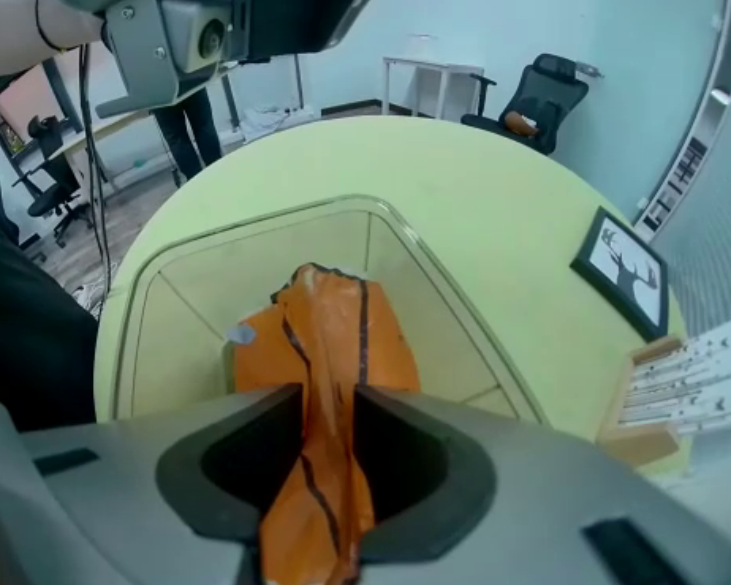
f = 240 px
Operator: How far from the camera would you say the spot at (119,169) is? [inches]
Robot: 59.0 inches
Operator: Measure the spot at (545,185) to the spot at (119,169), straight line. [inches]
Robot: 130.0 inches
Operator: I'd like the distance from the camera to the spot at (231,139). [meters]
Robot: 2.092 meters
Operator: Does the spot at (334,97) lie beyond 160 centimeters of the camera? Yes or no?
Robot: Yes
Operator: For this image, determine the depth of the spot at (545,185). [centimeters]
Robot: 36.9 centimeters
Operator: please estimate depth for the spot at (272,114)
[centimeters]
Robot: 215.2 centimeters
